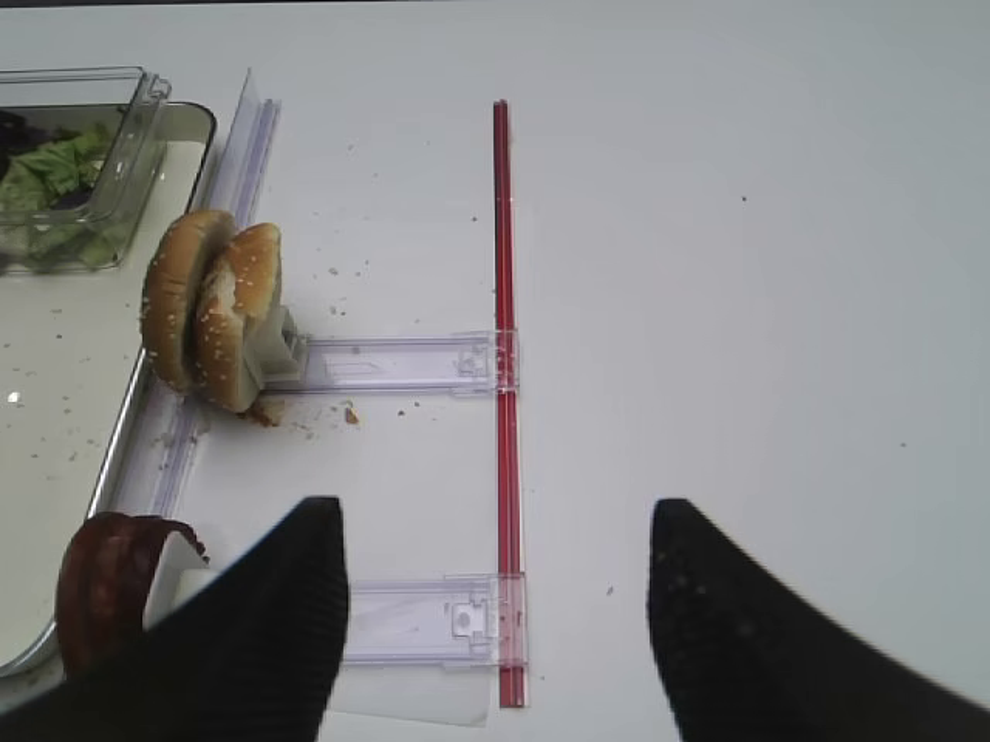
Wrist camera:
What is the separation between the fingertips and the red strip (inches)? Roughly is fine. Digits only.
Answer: 9
